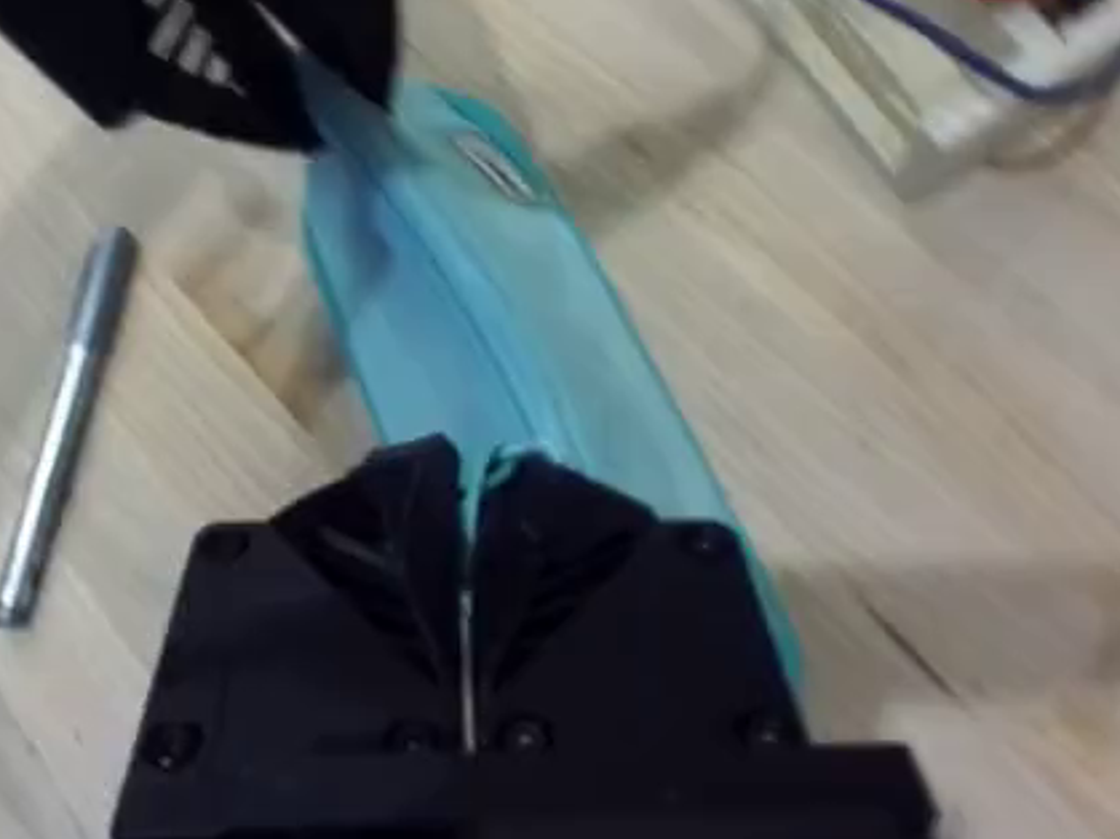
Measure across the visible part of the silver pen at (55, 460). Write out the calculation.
Actual span ≈ 14.2 cm
Edge pixels: (10, 627), (119, 227)
Span in the image = √((119 - 10)² + (627 - 227)²) = 415 px
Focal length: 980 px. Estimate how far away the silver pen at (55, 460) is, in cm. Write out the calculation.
Distance from the camera = focal length × actual span / span in the image = 980 × 14.2 / 415 = 33.5 cm
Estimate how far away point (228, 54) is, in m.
0.235
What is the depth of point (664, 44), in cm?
33.0
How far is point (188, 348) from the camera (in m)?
0.343
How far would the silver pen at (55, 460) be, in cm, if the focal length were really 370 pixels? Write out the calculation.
Distance from the camera = focal length × actual span / span in the image = 370 × 14.2 / 415 = 12.7 cm
